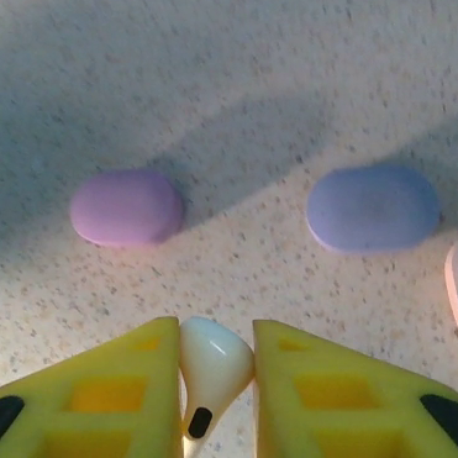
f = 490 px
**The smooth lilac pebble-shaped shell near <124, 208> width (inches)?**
roughly 1.6 in

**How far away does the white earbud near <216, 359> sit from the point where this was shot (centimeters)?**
roughly 8.6 cm

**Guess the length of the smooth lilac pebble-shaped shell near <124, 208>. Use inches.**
roughly 2.4 in

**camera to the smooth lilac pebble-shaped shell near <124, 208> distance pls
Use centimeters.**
roughly 25.2 cm

